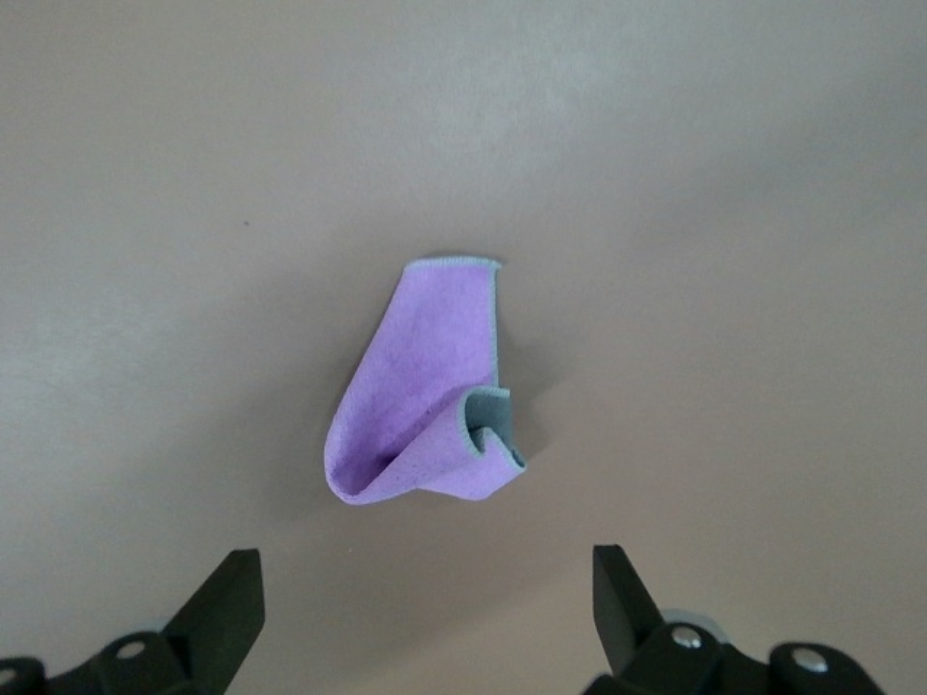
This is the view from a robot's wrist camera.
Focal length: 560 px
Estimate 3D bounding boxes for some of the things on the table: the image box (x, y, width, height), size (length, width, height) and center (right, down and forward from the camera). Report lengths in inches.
1. purple cloth: [324, 258, 200, 246], [6.1, 4.8, 2.9], [-0.8, 1.0, 13.6] in

